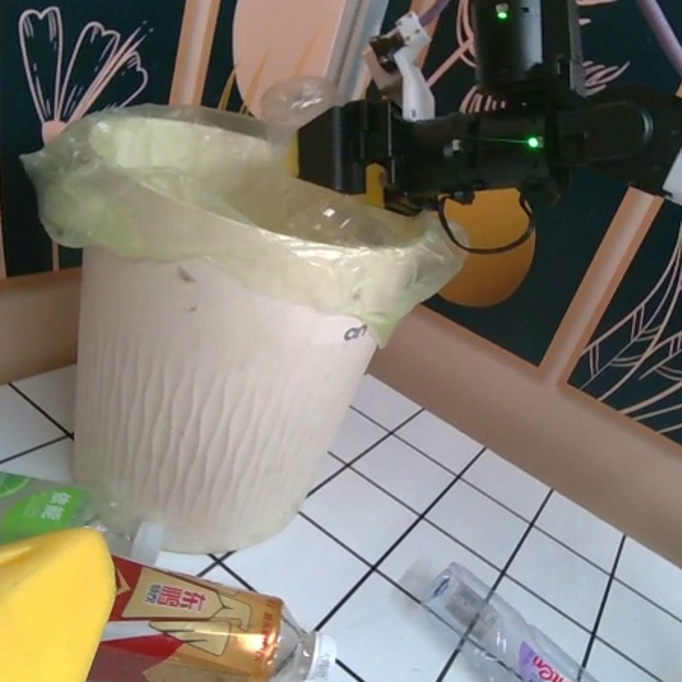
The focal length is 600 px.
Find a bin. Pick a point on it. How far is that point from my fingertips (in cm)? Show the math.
Where the fingertips would meet: at (406, 559), depth ≈ 9.4 cm
Bin: at (243, 291), depth ≈ 37.6 cm
Forward = object depth - fingertip depth = 37.6 - 9.4 = 28.2 cm
Right of the fingertips ≈ -9.8 cm
Down from the fingertips ≈ -6.5 cm
Total distance = sqrt(forward^2 + right^2 + down^2) = sqrt(28.2^2 + (-9.8)^2 + (-6.5)^2) = 30.6 cm
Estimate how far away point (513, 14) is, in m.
0.38
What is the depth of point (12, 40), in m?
0.47
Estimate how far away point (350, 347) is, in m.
0.45
